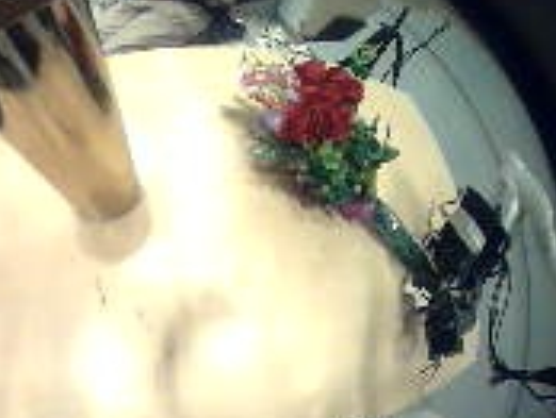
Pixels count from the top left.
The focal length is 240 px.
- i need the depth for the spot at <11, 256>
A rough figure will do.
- 190 mm
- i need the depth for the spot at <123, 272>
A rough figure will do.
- 258 mm
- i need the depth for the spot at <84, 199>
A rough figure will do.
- 203 mm
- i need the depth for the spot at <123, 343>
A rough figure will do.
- 222 mm
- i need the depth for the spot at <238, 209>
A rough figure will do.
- 364 mm
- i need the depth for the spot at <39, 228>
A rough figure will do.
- 228 mm
